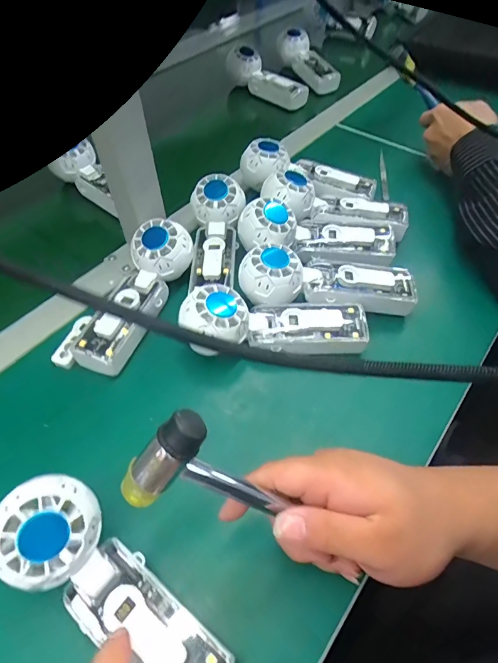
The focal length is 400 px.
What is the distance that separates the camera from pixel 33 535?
23.9 centimetres

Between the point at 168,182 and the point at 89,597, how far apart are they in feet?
2.599

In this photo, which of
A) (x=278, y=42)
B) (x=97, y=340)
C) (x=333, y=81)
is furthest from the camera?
(x=278, y=42)

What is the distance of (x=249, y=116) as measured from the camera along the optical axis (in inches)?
29.65

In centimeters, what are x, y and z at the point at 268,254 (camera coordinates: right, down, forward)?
(1.8, -7.5, 38.9)

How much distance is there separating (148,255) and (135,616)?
297 mm

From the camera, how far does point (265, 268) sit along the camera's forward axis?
14.85 inches

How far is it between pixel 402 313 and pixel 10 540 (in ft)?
1.205

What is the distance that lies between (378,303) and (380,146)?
309 millimetres

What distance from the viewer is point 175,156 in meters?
0.843

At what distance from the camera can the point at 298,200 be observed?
45.6cm

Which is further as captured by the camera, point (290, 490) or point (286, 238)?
point (286, 238)

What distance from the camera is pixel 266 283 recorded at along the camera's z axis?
376 mm

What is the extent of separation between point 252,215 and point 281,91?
0.373 meters

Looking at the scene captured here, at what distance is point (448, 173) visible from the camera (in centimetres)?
51.9

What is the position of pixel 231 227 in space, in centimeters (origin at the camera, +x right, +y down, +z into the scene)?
(-2.0, -11.8, 45.6)

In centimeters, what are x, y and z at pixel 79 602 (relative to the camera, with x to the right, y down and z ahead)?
(-10.5, 16.9, 25.1)

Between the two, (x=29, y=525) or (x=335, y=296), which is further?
(x=335, y=296)

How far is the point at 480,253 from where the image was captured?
16.25 inches

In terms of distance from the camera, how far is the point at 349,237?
443mm

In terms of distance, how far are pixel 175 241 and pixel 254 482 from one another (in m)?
0.253

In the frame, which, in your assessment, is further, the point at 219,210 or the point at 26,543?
the point at 219,210

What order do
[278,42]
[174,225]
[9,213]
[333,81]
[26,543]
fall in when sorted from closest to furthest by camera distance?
[26,543]
[174,225]
[9,213]
[333,81]
[278,42]
